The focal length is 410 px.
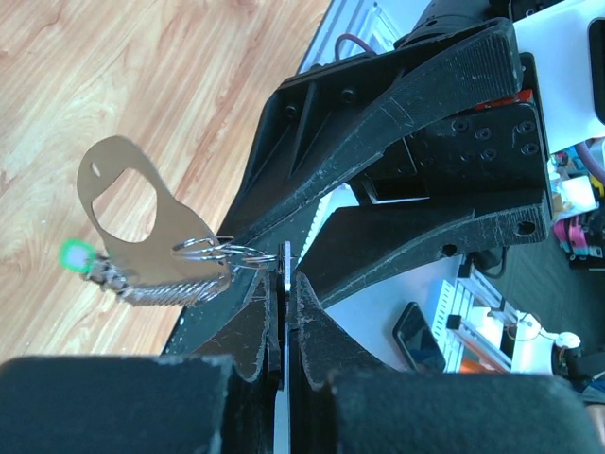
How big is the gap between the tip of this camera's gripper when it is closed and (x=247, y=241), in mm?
19

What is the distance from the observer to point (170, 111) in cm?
44.7

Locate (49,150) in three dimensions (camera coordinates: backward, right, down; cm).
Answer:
(-36.3, -23.1, -7.0)

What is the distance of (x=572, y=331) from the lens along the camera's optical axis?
13.361 feet

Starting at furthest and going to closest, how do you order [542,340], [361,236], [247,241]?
[542,340], [361,236], [247,241]

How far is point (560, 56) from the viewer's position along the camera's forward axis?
159 millimetres

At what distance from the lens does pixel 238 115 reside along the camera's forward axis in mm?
510

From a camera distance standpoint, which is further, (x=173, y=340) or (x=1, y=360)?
(x=173, y=340)

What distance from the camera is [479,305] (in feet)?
2.909

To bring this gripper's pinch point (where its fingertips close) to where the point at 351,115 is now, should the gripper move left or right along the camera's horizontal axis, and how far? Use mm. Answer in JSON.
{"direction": "right", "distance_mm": 27}

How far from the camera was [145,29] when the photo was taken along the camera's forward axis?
43.4cm

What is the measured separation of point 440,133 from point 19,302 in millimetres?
359

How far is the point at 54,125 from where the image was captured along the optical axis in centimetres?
36.8

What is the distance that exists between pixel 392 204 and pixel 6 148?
0.336 m

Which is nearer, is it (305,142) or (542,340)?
(305,142)

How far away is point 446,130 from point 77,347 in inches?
14.37

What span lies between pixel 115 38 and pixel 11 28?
9.2cm

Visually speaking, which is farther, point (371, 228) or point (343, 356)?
point (371, 228)

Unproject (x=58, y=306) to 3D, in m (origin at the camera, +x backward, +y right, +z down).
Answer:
(-0.359, -0.221, 0.072)

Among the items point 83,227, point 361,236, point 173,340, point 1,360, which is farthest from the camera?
point 173,340

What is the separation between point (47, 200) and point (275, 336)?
35.5 centimetres

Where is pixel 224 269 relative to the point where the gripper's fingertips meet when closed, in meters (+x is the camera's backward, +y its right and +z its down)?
(-0.010, -0.024, -0.002)

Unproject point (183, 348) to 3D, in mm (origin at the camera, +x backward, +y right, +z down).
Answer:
(-435, -128, 131)

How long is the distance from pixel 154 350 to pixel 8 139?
0.239m

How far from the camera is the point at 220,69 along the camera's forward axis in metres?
0.495

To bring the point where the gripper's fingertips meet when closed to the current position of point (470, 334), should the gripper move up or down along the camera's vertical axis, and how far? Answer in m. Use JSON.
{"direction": "down", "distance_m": 0.195}

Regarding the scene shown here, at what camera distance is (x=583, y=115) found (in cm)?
16.7
